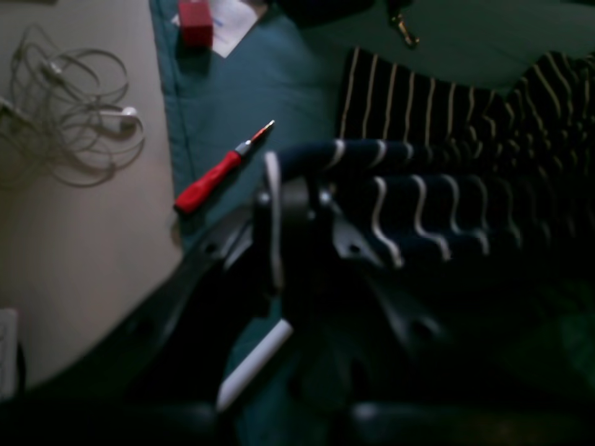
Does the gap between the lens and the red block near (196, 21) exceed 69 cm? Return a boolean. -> False
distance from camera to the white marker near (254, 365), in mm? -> 292 mm
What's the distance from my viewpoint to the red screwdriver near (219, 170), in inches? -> 13 in
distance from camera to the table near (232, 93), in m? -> 0.36 m
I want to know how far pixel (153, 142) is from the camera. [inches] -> 13 in
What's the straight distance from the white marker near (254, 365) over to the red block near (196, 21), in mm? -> 341 mm
